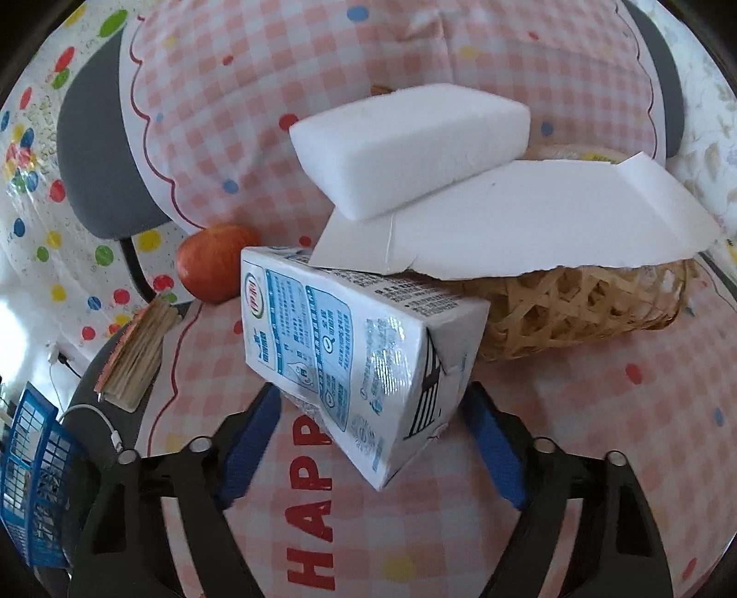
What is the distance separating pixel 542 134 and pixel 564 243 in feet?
0.653

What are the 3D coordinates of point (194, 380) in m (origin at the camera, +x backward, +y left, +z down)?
(-0.174, 0.128, 0.049)

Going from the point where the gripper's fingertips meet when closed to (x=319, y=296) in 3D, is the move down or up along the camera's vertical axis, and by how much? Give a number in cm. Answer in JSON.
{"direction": "up", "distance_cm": 4.0}

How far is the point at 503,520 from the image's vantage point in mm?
81

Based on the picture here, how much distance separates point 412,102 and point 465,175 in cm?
4.4

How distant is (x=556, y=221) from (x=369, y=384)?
84 millimetres

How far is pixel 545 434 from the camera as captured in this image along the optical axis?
10.5cm

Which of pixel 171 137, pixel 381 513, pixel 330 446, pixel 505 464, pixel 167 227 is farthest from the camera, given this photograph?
pixel 167 227

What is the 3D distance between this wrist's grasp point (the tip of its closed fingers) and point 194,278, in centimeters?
18.0

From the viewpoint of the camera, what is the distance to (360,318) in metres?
0.074

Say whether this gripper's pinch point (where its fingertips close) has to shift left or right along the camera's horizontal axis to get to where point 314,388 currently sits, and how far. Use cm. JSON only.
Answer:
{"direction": "left", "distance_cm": 2.1}

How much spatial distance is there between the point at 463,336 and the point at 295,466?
101 millimetres

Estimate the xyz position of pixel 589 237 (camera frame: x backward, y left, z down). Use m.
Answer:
(-0.072, -0.074, -0.026)

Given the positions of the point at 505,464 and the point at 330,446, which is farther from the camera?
the point at 330,446

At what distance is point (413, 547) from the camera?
0.270 feet

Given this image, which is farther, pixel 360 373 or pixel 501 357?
pixel 501 357

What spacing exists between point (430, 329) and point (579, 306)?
0.070 m

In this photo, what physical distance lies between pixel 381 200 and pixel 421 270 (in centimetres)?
3.4

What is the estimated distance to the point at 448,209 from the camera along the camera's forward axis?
0.320 ft

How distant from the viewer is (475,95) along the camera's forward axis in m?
0.103

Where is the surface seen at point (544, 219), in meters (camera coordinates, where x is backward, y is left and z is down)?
(-0.083, -0.062, -0.033)

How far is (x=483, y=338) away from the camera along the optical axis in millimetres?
98

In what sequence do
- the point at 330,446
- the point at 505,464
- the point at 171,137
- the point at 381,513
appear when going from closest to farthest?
the point at 505,464, the point at 381,513, the point at 330,446, the point at 171,137

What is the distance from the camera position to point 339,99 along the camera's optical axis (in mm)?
155

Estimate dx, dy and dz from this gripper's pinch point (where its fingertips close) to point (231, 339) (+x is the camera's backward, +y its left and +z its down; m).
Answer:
(-0.064, 0.103, -0.016)

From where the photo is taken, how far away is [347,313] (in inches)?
3.08

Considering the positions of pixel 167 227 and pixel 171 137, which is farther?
pixel 167 227
